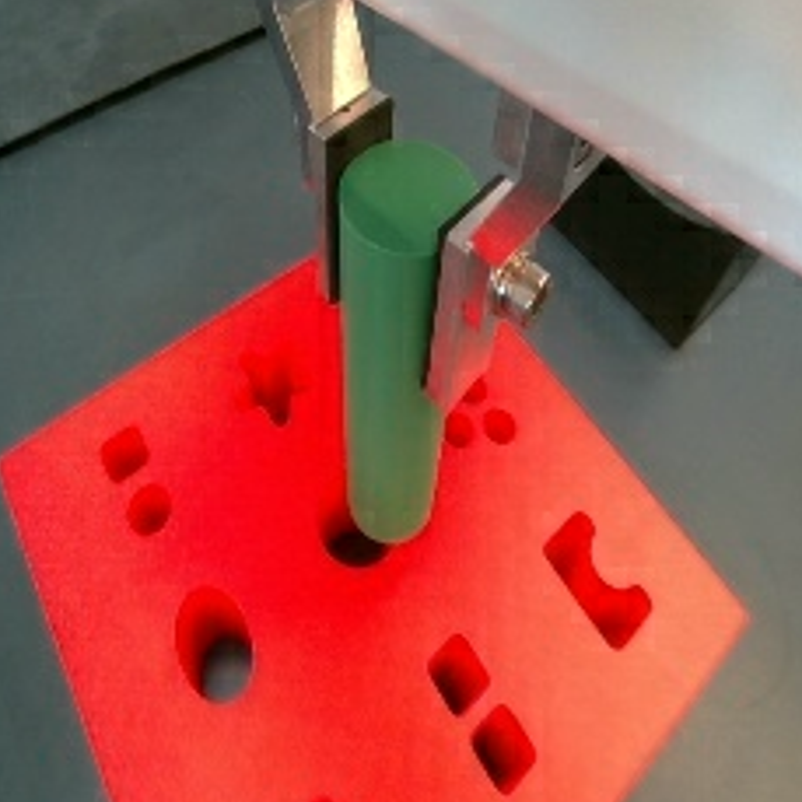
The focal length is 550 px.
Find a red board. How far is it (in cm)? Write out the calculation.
Location: (485, 691)
Edges: (105, 781), (612, 449)
Span in pixels = √((612 − 105)² + (781 − 449)²) = 606 px
Physical span ≈ 22.8 cm
Distance = focal length × physical span ÷ span in pixels = 550 × 22.8 ÷ 606 = 20.7 cm
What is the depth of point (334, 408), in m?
0.25
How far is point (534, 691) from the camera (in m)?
0.21
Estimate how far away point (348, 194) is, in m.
0.12
